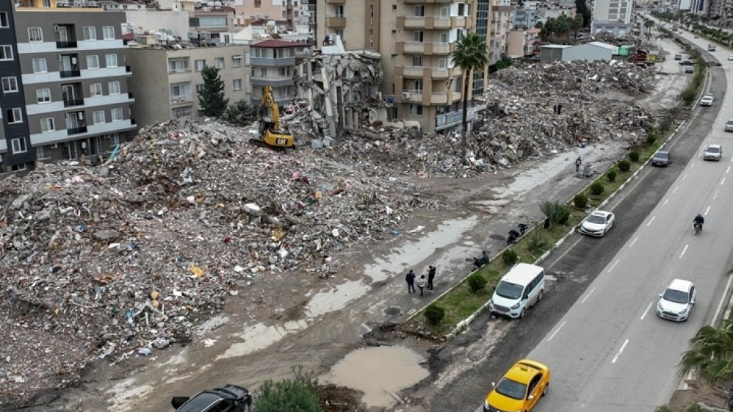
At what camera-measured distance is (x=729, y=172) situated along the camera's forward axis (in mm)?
49138

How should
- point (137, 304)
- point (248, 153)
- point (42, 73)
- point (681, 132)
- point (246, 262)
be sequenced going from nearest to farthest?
point (137, 304) → point (246, 262) → point (248, 153) → point (42, 73) → point (681, 132)

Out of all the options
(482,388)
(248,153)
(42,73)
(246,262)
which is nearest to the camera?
(482,388)

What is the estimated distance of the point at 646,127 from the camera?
64288 millimetres

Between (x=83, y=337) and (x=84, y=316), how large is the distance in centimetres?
104

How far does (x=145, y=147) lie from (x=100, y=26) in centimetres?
2029

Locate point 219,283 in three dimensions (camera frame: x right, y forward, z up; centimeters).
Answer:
(-695, 2853, -364)

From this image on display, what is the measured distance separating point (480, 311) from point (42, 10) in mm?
43971

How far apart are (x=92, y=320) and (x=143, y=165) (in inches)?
621

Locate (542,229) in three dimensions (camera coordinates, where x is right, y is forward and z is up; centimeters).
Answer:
(1048, 3664, -140)

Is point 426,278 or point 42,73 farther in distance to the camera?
point 42,73

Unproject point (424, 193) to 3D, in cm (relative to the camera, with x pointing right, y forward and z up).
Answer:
(406, 4308, 88)

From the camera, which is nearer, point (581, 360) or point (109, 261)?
point (581, 360)

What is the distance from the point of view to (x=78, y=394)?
21408 mm

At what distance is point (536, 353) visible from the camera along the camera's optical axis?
2349 cm

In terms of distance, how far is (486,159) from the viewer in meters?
51.1

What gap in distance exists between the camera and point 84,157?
49337 millimetres

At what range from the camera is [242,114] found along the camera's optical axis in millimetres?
62952

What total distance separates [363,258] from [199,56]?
3785cm

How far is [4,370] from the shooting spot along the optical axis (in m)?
22.9

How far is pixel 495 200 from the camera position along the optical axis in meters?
42.6

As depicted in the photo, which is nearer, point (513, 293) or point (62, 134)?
point (513, 293)

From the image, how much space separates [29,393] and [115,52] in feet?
136
